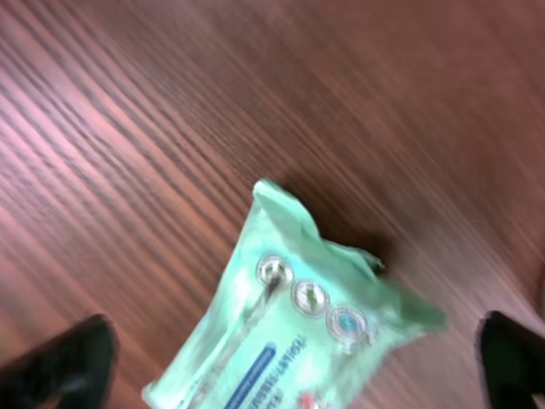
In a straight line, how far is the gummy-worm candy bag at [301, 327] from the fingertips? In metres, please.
About 0.043 m
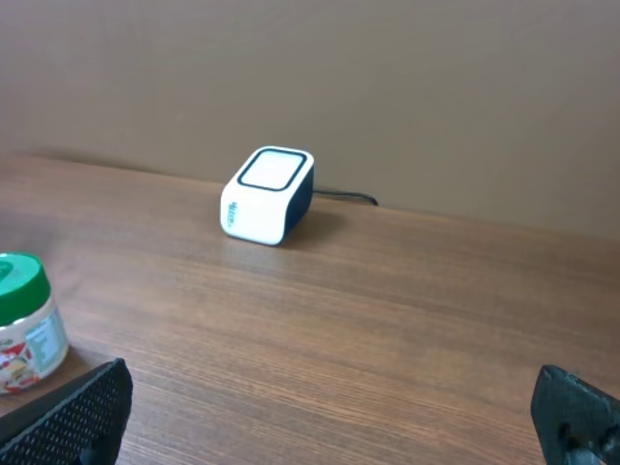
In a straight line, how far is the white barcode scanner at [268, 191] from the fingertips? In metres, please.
About 0.424 m
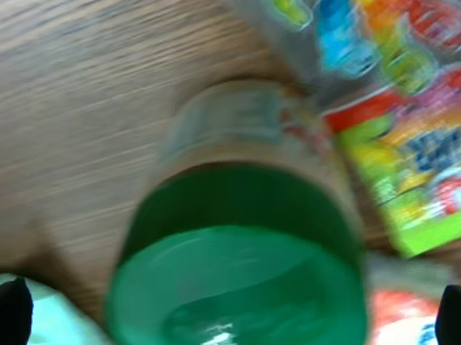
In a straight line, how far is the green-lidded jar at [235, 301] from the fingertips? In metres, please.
About 0.006 m
